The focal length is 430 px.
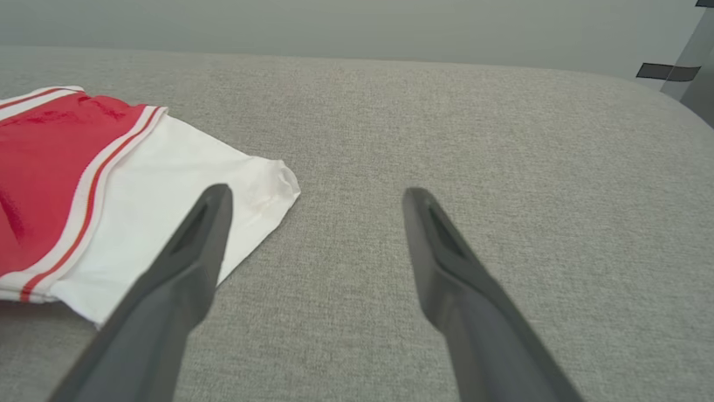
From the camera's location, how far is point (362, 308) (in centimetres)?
20.3

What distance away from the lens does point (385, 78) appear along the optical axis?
14.40 inches

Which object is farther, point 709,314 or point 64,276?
point 709,314

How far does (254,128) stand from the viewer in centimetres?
28.9

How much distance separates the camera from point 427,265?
92 mm

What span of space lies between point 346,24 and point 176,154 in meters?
0.364

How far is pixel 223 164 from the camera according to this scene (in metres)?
0.252

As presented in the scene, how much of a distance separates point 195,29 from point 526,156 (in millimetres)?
485

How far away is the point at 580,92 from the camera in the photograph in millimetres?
371

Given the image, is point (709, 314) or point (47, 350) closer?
point (47, 350)

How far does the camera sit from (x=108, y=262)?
0.198 metres

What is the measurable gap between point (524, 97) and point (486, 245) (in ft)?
0.565

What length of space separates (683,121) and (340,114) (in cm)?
27.1

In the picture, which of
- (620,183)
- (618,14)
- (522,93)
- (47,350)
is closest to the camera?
(47,350)

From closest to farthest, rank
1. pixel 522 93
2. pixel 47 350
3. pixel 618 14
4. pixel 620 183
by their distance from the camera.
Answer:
pixel 47 350, pixel 620 183, pixel 522 93, pixel 618 14

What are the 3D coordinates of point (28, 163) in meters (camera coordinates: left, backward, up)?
(0.196, -0.231, 0.021)

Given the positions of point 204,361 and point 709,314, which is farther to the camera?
point 709,314

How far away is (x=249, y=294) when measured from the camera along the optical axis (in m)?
0.200

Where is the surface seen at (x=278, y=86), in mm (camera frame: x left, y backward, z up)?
(64, -336, 92)

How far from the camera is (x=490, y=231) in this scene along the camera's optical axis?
24.3cm

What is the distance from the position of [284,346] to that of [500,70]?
326 mm

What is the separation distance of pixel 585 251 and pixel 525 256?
0.034m

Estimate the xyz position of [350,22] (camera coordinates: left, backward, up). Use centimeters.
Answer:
(0.8, -53.7, 23.0)
